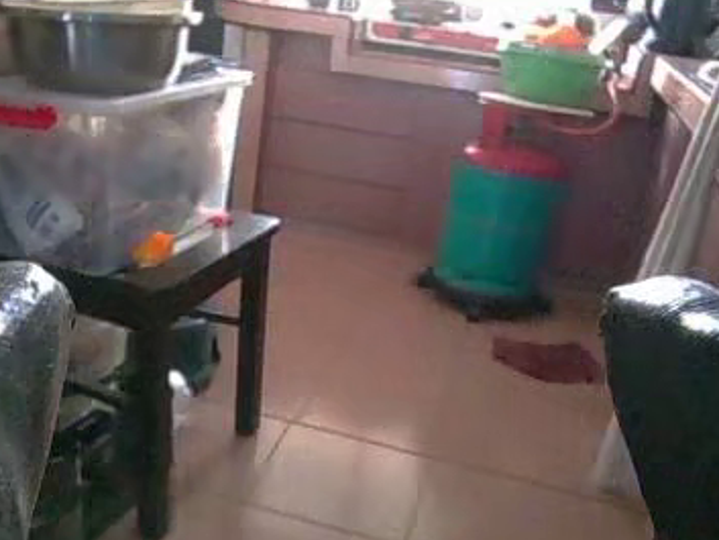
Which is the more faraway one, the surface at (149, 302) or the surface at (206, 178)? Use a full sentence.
Between the surface at (206, 178) and the surface at (149, 302), the one that lies farther from the camera is the surface at (206, 178).

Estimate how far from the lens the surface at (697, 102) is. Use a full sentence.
Looking through the camera, the surface at (697, 102) is about 5.4 ft away.

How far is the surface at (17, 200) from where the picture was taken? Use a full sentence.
From where the picture was taken, the surface at (17, 200) is about 3.6 ft away.

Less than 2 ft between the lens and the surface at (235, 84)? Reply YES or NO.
NO

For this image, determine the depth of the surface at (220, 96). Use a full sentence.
The surface at (220, 96) appears at a camera distance of 4.3 ft.

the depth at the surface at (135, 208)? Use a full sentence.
Relative to the camera, the surface at (135, 208) sits at a depth of 3.7 ft.

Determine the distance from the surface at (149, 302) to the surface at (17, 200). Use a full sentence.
Taking depth into account, the surface at (149, 302) and the surface at (17, 200) are 0.8 ft apart.

